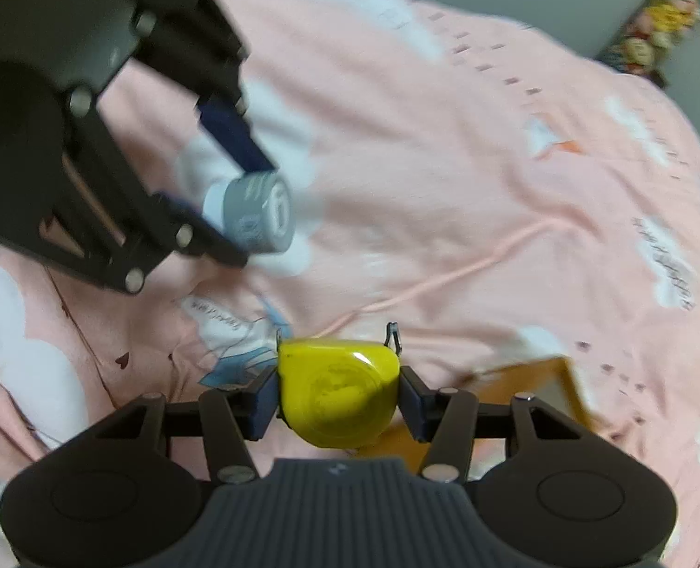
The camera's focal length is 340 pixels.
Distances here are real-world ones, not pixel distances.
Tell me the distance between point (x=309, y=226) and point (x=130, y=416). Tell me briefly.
It comes to 22.3cm.
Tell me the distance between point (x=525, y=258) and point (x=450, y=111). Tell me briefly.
It comes to 16.0cm.
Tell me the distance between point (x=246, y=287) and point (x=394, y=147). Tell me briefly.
It comes to 16.7cm.
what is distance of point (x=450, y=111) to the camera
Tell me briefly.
The camera is 29.2cm from point (x=450, y=111).
